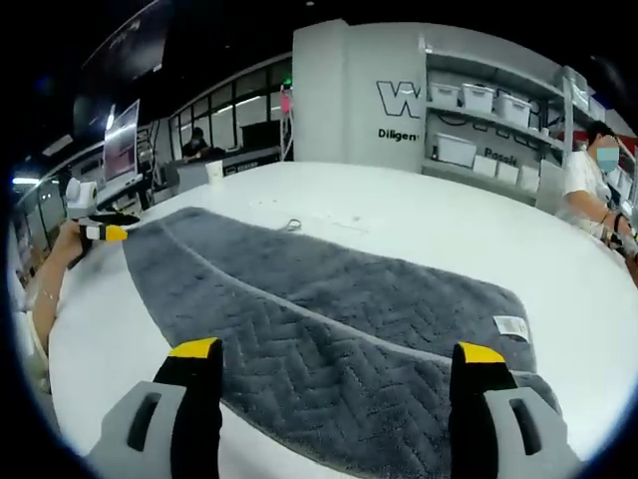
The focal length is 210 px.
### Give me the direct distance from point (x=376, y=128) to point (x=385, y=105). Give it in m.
0.32m

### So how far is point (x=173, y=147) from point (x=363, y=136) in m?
5.70m

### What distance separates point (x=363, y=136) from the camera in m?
2.30m

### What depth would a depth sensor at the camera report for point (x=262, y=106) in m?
3.09m

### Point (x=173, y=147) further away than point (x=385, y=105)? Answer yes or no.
yes

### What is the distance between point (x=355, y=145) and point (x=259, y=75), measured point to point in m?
2.53m

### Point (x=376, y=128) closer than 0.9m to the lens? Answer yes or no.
no

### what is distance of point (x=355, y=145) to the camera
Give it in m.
2.39m

